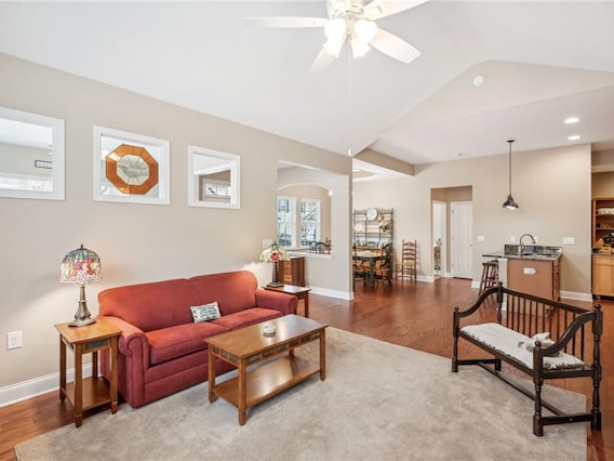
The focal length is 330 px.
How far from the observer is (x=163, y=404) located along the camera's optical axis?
8.54 ft

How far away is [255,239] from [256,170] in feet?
3.18

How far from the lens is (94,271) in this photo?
2.73m

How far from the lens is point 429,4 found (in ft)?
10.9

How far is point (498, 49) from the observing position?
3.89m

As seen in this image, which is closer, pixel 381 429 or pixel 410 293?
pixel 381 429

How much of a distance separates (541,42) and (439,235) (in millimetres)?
6317

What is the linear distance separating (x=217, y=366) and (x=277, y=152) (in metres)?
3.03

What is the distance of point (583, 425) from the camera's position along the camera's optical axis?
2.25 metres

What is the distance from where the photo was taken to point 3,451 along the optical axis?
2.09m

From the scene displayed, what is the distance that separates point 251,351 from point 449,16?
3.91m

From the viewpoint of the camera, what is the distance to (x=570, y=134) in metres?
5.53

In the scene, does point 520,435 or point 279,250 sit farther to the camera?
point 279,250

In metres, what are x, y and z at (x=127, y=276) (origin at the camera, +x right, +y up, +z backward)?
(-1.81, -0.46, -3.32)

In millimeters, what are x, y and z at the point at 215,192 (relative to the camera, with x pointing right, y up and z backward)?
(-1796, 756, -6452)

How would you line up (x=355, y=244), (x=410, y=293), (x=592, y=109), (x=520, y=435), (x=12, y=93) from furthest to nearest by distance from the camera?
(x=355, y=244), (x=410, y=293), (x=592, y=109), (x=12, y=93), (x=520, y=435)

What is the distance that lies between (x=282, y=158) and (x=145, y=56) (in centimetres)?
224

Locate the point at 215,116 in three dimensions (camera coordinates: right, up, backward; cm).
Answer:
(-113, 141, -404)

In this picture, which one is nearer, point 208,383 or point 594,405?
point 594,405

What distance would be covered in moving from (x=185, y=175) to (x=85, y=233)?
1.17 meters

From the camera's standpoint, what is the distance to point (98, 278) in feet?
9.08

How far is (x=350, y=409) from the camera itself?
8.16 feet

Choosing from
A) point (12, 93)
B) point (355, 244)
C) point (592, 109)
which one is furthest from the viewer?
point (355, 244)
